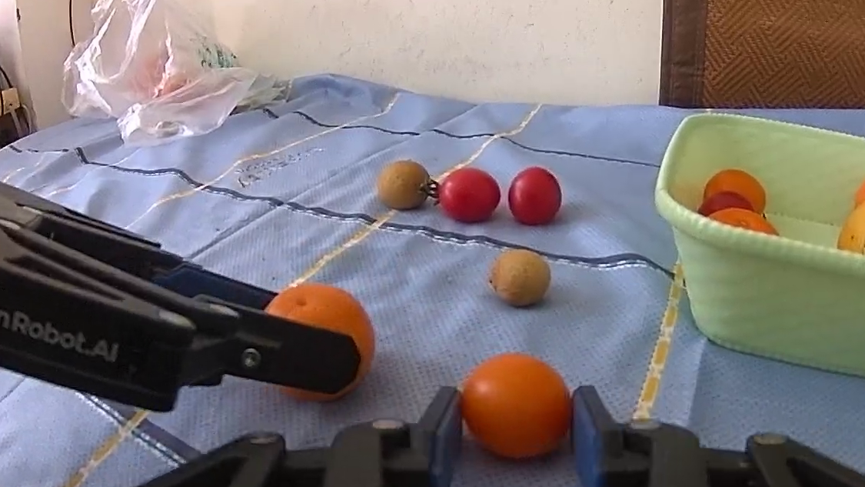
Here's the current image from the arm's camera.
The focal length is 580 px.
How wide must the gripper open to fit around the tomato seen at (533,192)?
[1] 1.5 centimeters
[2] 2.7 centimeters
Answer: 2
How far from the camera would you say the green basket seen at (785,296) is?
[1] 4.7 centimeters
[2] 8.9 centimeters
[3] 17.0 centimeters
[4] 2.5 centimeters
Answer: 3
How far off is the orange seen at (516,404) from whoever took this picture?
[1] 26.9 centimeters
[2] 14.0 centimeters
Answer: 2
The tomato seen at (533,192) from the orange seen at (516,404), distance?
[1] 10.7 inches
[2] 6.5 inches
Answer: 2
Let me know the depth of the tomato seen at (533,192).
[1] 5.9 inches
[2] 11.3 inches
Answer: 2
